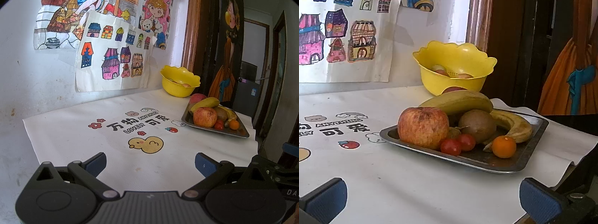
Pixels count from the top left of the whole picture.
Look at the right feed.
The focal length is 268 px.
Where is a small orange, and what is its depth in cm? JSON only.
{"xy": [504, 147], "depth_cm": 34.3}
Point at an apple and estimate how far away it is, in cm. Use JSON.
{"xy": [423, 127], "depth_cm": 33.4}
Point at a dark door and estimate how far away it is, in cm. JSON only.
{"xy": [584, 13], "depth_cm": 100.1}
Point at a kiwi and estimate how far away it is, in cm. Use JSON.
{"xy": [478, 124], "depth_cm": 37.7}
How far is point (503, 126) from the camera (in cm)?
46.0
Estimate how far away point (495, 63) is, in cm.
69.1
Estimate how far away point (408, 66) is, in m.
0.745
